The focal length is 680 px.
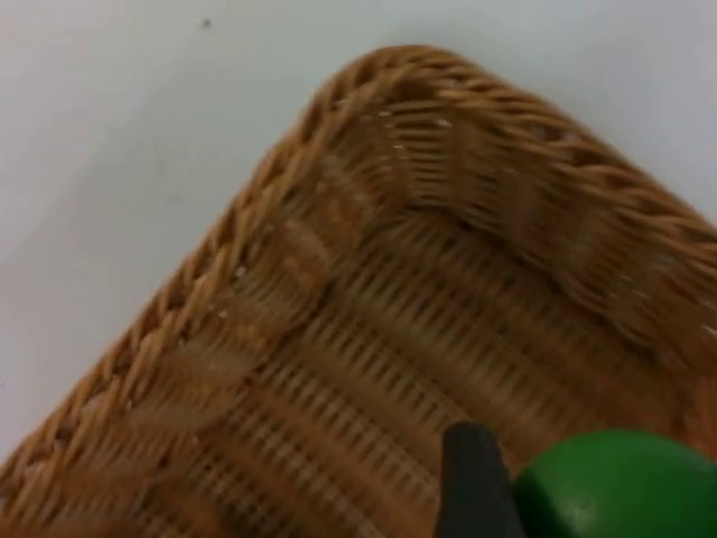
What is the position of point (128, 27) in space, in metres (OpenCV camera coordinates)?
(-0.095, -0.108, 0.285)

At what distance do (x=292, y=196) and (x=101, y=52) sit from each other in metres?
0.13

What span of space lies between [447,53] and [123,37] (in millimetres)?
144

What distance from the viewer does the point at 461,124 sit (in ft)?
0.73

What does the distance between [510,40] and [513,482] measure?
0.688 feet

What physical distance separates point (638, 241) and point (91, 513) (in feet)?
0.66

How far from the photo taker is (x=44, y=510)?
0.21 m

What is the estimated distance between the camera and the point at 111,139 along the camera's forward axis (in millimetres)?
279

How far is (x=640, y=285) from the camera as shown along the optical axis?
229mm

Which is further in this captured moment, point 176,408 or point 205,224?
point 205,224

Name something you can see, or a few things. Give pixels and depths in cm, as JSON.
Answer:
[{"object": "basket", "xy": [281, 291], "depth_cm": 24.0}]

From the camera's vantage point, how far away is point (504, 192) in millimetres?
236

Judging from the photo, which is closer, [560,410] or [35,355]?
[560,410]

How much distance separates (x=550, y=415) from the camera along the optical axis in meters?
0.25

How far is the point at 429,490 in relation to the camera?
0.24m

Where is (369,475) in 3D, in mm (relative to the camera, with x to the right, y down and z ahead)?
(4, 67, 246)

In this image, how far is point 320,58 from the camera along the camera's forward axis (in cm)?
28.1

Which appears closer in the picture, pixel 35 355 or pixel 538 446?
pixel 538 446
